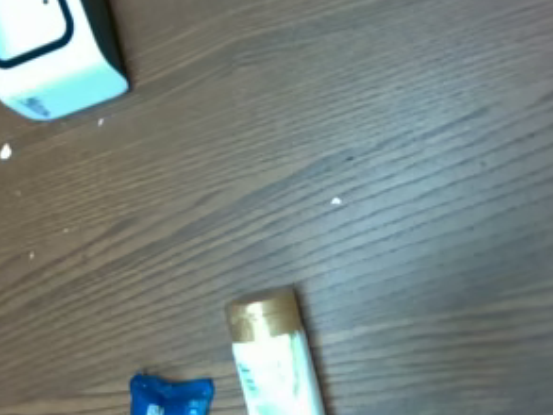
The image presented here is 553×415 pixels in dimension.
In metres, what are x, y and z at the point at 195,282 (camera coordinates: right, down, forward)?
(-0.061, 0.056, 0.449)

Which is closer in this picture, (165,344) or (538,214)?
(538,214)

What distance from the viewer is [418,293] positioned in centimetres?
41.4

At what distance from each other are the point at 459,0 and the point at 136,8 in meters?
0.23

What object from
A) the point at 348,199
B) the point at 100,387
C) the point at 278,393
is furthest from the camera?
the point at 100,387

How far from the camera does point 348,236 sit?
0.43 m

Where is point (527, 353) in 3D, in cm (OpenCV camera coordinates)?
(15.9, 9.3, 39.7)

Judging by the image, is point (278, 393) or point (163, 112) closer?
point (278, 393)

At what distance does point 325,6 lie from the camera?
442 millimetres

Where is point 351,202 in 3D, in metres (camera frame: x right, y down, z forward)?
(0.051, -0.003, 0.428)

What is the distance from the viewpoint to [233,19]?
17.98 inches

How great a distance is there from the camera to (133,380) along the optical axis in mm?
450

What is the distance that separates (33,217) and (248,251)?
0.601 feet

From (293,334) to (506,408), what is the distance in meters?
0.14

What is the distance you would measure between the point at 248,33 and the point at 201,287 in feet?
0.62

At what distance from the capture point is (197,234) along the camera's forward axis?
451mm

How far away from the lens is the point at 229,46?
0.46 m

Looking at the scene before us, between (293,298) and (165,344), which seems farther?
(165,344)

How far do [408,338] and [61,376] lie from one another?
0.27 metres

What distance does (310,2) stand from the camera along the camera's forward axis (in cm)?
44.5

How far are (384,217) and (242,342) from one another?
0.13 m

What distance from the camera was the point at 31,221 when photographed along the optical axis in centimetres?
48.4

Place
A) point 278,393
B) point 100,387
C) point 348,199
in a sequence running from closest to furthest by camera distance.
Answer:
point 278,393 → point 348,199 → point 100,387
